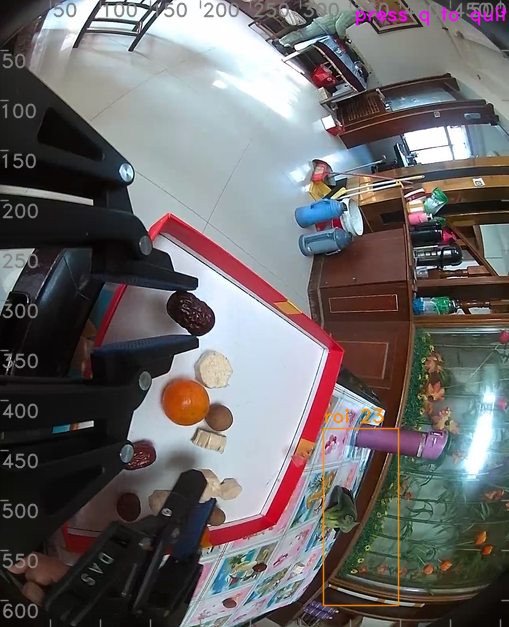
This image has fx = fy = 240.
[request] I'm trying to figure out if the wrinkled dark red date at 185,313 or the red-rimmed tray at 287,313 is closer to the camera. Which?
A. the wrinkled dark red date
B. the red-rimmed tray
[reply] A
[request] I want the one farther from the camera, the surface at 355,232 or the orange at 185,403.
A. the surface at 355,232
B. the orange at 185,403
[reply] A
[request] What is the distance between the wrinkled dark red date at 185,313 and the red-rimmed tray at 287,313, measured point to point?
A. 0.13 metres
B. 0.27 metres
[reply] A
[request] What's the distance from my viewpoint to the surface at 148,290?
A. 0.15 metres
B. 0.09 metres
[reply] A
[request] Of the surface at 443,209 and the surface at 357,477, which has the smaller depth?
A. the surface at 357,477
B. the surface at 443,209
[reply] A
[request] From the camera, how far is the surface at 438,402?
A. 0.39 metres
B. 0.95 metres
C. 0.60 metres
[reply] B
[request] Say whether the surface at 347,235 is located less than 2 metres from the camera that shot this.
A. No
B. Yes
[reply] B
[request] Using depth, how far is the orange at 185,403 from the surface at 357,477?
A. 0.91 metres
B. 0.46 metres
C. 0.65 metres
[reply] C
